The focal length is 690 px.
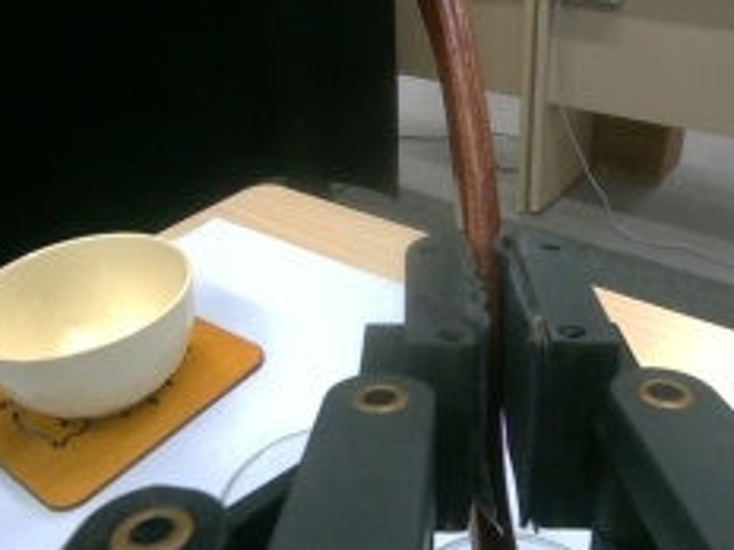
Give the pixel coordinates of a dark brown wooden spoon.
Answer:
(457, 52)

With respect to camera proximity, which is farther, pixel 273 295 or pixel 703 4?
pixel 703 4

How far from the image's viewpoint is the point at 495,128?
2430mm

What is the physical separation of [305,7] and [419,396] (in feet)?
5.051

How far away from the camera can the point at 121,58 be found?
1156 mm

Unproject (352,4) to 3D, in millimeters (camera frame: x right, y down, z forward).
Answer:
(-29, -573, 1436)

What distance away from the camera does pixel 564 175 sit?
1.953 meters

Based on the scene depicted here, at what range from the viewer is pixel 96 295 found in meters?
0.444

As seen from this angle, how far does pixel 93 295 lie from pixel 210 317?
7.4 cm

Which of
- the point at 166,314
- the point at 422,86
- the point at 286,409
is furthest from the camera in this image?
the point at 422,86

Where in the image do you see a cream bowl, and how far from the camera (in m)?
(74, 320), 0.441 m

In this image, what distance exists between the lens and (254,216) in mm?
636

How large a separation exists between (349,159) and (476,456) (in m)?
1.619

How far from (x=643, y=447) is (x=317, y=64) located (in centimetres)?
157.7

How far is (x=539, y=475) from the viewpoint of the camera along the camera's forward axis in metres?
0.076

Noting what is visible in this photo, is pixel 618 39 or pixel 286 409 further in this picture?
pixel 618 39

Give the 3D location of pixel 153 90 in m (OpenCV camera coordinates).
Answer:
(-0.371, -0.325, 1.219)

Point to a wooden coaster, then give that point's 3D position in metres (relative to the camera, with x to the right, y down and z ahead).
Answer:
(99, 415), at (-0.142, 0.075, 0.383)

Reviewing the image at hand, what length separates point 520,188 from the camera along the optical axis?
187.3 centimetres

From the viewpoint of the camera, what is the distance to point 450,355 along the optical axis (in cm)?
7.4
